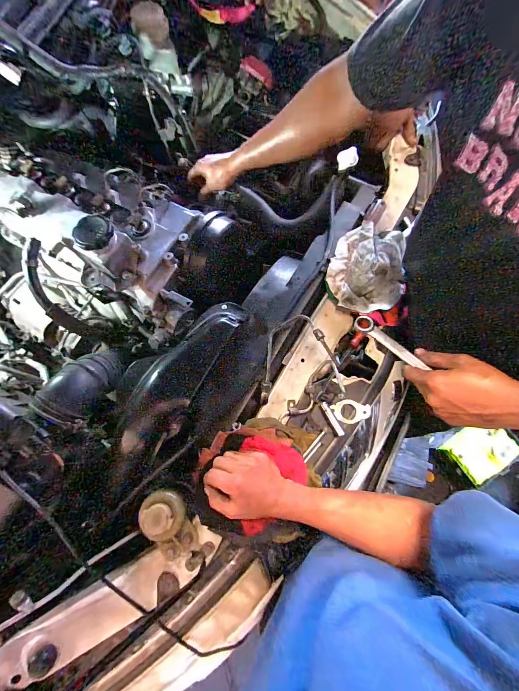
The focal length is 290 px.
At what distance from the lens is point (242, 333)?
1.682 feet

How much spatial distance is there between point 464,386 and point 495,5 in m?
0.374

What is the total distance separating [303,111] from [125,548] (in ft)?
2.543

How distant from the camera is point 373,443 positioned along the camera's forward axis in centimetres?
64.5

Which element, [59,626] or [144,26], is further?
[144,26]

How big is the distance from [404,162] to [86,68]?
71.8 centimetres

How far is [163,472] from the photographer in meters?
0.479

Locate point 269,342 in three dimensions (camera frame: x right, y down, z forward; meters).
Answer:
(0.017, -0.005, 0.506)

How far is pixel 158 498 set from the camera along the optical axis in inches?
18.02

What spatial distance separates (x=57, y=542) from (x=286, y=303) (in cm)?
53.6

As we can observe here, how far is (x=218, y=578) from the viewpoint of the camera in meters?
0.465

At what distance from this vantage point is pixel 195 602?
455mm

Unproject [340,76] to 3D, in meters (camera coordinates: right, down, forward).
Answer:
(0.120, -0.400, 0.430)

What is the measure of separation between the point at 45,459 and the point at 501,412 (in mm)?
624

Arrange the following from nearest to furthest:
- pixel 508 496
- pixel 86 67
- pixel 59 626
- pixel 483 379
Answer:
pixel 483 379, pixel 59 626, pixel 86 67, pixel 508 496

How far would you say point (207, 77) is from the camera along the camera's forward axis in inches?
31.32

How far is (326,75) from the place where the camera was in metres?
0.439

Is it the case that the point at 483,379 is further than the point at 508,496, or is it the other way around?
the point at 508,496

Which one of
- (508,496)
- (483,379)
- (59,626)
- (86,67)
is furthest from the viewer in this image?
(508,496)

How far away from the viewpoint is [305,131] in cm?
49.9

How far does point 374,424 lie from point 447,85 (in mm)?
546

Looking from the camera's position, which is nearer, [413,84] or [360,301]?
[413,84]

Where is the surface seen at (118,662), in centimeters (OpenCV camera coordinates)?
(-21.5, 48.5, 44.2)
